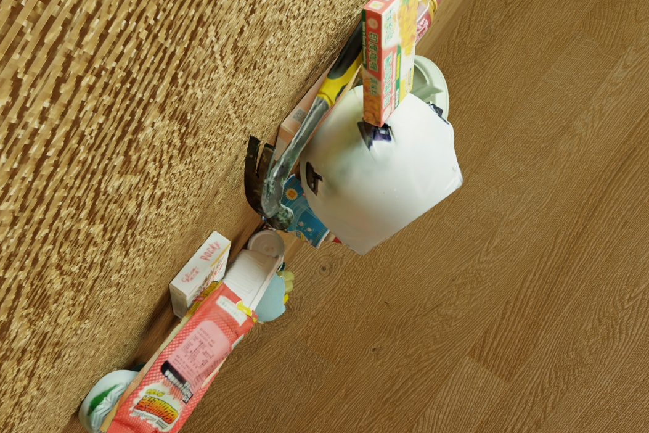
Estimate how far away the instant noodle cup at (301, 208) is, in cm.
97.7
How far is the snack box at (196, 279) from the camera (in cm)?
72.4
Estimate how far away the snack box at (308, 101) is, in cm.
69.9
